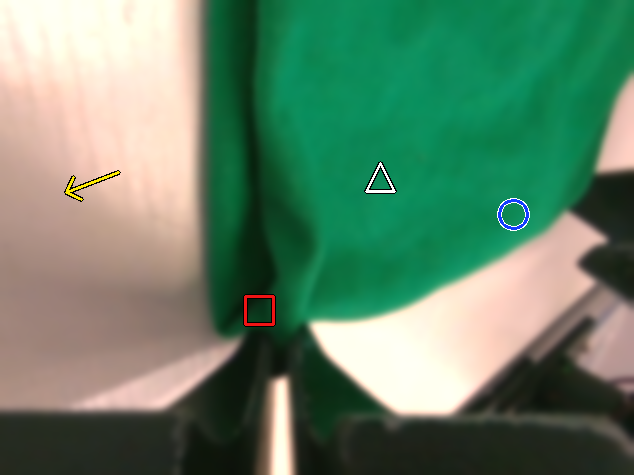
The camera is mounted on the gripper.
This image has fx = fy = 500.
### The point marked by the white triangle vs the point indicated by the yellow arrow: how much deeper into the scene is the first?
2 in

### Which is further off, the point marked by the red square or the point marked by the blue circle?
the point marked by the blue circle

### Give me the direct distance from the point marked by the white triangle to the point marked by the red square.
2 in

